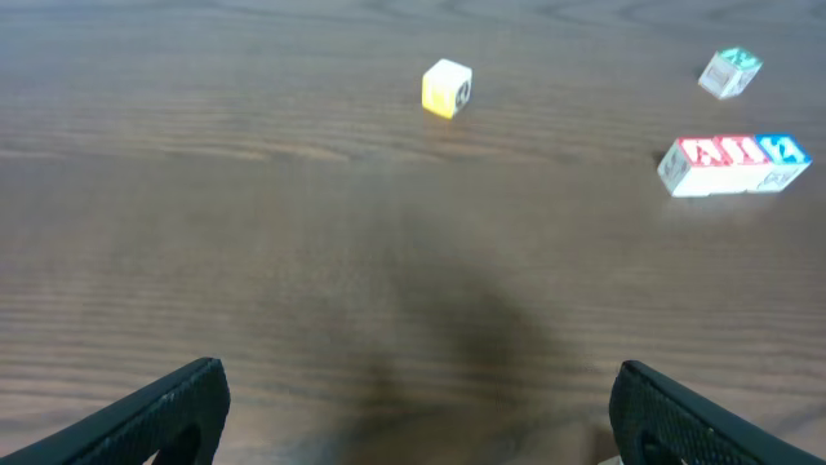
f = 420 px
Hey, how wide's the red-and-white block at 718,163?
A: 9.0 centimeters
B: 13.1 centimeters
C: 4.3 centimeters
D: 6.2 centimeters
C: 4.3 centimeters
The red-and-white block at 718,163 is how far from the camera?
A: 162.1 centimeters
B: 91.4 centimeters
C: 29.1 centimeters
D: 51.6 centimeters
C: 29.1 centimeters
